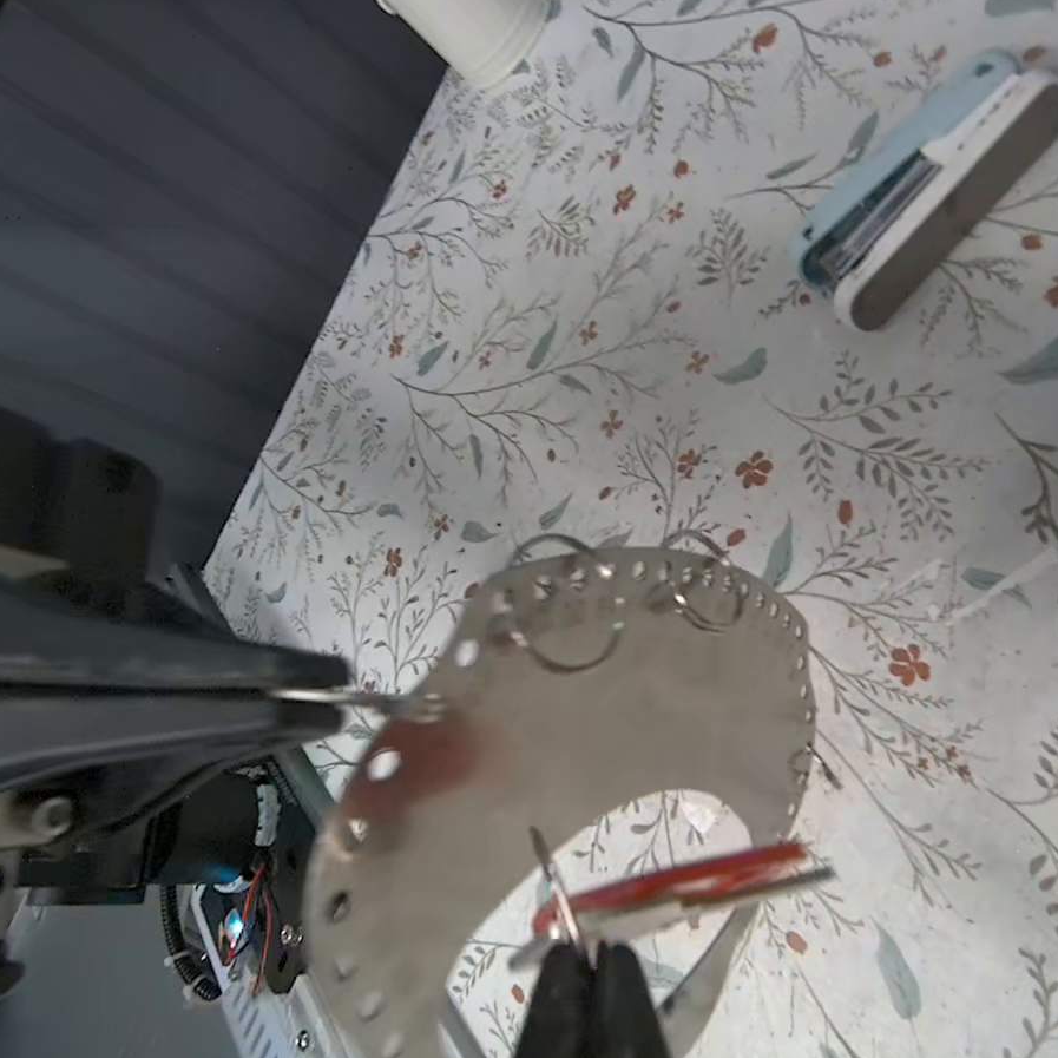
In reality, the pale blue stapler near (933,189) is 5 cm wide.
